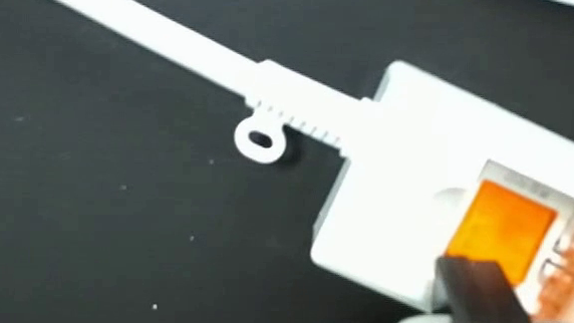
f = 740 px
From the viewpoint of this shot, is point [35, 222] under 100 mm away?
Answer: no
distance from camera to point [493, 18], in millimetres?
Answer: 193 mm
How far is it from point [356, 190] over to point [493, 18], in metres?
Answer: 0.059 m
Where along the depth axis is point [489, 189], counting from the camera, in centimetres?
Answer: 17.4 cm
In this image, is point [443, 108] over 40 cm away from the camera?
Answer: no
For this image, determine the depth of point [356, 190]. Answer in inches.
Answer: 7.1 in
